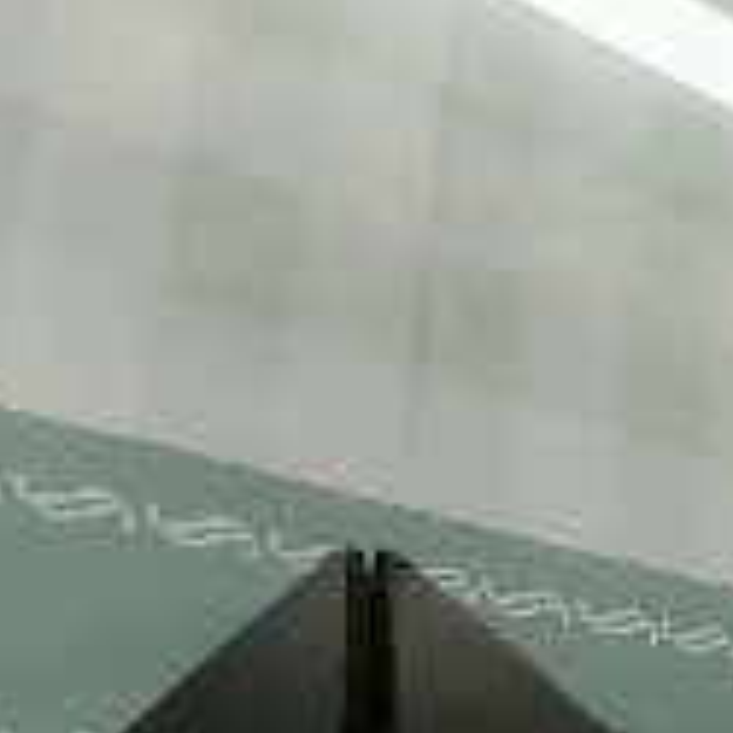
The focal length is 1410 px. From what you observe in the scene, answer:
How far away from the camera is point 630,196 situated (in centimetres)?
46.0

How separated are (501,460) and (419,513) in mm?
34

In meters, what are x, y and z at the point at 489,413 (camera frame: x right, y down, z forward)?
(0.036, 0.014, 0.414)

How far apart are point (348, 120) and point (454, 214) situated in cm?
4.3

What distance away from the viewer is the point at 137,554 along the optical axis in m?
0.35

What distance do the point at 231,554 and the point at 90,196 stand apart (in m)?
0.10

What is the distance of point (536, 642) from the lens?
16.02 inches

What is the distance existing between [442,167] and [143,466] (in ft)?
0.44

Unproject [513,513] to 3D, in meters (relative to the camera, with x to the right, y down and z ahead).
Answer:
(0.043, 0.043, 0.412)

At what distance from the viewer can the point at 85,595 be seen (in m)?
0.34

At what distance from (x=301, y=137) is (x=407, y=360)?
0.07 metres

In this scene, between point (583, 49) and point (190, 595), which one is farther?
point (583, 49)

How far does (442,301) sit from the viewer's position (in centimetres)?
41.2

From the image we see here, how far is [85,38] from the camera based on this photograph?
1.209 feet

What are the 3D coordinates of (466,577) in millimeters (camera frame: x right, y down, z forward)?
(28, 60, 399)

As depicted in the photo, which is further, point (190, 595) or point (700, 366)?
point (700, 366)

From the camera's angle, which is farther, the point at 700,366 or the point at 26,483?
the point at 700,366

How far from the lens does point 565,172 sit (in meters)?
0.45

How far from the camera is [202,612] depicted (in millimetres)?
355

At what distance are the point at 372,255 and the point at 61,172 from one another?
3.62 inches

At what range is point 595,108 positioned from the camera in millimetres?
459
